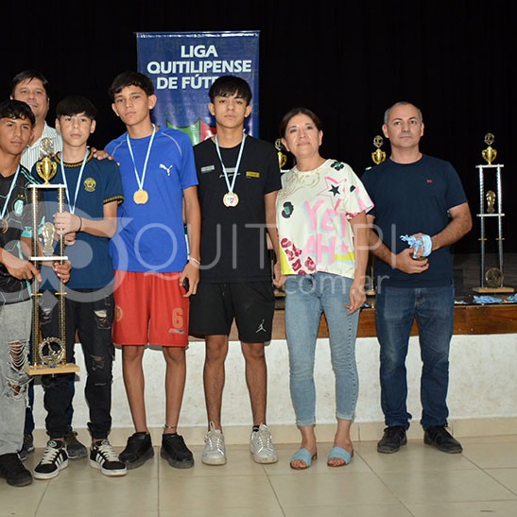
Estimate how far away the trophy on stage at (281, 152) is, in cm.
459.0
